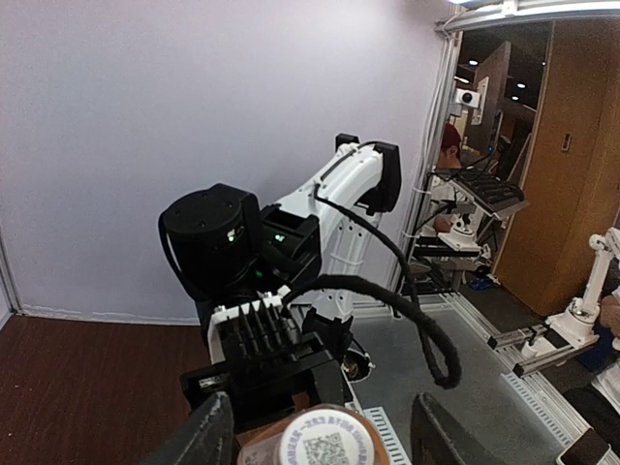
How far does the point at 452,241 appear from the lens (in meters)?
1.319

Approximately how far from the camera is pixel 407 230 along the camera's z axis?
77.8 cm

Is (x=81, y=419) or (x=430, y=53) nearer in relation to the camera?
(x=81, y=419)

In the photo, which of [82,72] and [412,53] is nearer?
[82,72]

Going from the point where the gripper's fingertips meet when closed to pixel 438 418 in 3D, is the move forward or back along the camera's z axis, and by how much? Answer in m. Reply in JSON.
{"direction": "back", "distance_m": 0.019}

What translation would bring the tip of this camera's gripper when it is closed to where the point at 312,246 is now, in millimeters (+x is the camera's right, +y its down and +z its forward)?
(-7, -49, 221)

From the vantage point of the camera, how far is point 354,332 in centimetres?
75.1

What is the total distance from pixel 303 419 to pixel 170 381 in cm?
55.5

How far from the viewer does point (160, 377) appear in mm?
528

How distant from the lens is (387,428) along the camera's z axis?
1.648 feet

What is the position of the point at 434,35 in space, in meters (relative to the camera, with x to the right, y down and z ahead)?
(0.259, -0.463, 0.597)

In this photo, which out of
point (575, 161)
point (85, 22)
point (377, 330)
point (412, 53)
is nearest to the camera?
point (85, 22)

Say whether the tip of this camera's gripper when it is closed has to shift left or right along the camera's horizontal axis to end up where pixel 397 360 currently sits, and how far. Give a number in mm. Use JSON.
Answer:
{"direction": "right", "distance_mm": 173}

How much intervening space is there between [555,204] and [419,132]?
2271 mm

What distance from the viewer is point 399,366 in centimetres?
65.5

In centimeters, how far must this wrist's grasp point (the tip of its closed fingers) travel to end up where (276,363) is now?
10.3

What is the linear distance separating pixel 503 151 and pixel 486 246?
1.017m

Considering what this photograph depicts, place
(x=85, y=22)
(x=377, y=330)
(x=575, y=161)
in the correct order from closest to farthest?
(x=85, y=22) → (x=377, y=330) → (x=575, y=161)

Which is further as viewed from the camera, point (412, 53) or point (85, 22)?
point (412, 53)

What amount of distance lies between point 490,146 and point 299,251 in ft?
1.467

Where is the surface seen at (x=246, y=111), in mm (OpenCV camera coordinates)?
(-139, -252, 586)

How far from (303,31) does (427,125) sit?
34.1 centimetres

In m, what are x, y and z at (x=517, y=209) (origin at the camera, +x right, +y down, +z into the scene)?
(0.512, -0.084, 0.730)

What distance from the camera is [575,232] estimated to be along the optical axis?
1982 millimetres

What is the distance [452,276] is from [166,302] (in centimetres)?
131.3

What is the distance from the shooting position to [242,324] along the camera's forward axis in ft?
0.438

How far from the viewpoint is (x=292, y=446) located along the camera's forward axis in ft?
0.268
